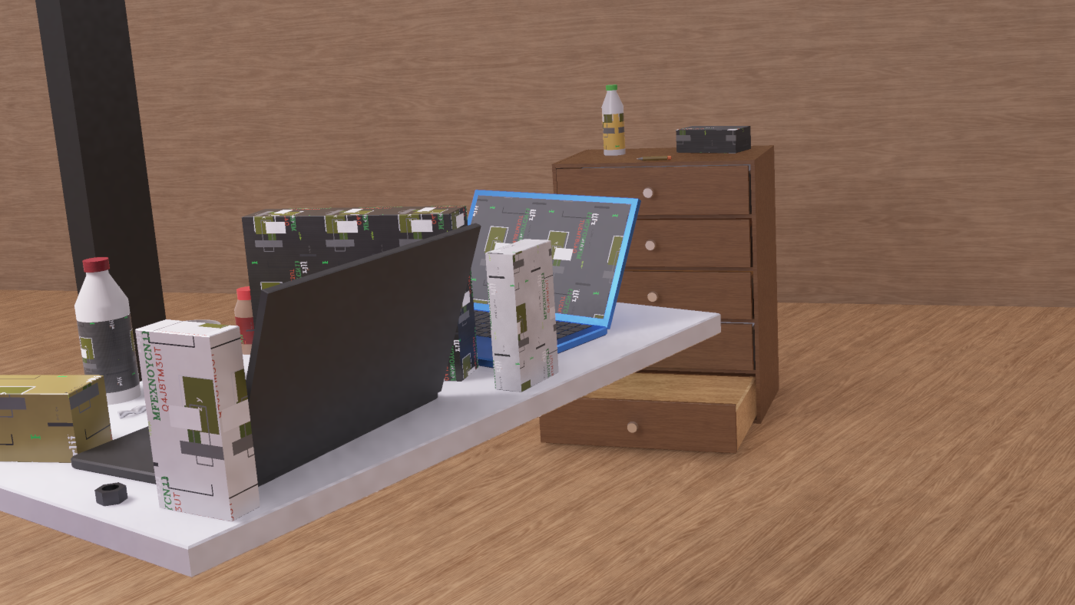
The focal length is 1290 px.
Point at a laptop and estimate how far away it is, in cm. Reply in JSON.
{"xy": [336, 355], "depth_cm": 129.8}
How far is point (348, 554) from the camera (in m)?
2.664
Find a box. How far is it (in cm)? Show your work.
Position in the image: (522, 314)
Opposite edges: (517, 241), (526, 389)
Apparent size = √((526 − 517)² + (389 − 241)²) = 148 px
Real size ≈ 17.5 cm
Depth = focal length × real size ÷ apparent size = 1290 × 17.5 ÷ 148 = 152.5 cm
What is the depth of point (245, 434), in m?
1.196
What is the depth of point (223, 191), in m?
5.220
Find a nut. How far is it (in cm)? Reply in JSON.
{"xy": [110, 494], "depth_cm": 124.6}
